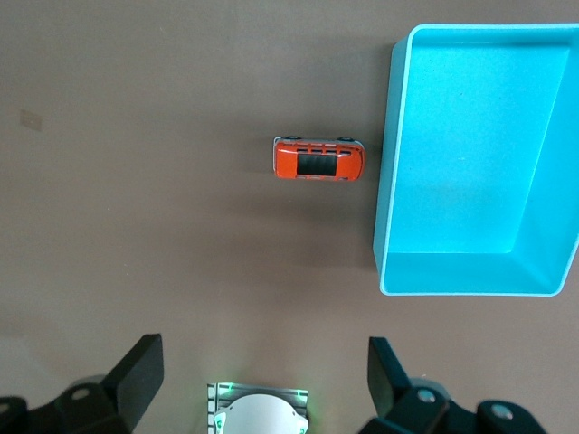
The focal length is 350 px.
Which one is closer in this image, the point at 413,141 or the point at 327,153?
the point at 327,153

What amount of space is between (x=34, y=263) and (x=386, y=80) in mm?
615

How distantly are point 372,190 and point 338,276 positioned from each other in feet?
0.502

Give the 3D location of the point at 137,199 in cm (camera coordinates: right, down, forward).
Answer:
(-23.1, -2.9, 52.4)

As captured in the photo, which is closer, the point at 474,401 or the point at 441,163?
the point at 441,163

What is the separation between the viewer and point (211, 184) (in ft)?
1.687

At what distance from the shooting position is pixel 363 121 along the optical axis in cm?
47.5

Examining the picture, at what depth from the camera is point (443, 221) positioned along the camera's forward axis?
52.7 centimetres

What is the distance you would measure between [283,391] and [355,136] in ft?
1.632

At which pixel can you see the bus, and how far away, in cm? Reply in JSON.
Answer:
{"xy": [317, 160], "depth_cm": 44.1}

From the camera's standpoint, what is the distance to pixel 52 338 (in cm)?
63.4

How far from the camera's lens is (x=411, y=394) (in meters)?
0.106

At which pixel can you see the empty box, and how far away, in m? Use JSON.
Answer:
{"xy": [471, 154], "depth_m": 0.487}

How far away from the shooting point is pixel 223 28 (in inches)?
17.07

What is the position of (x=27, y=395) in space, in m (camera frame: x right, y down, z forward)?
(-0.527, 0.354, 0.693)

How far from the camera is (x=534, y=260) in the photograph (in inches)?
19.23

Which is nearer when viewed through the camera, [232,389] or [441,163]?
[441,163]

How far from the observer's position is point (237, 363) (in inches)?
25.53

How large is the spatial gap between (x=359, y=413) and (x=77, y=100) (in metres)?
0.732
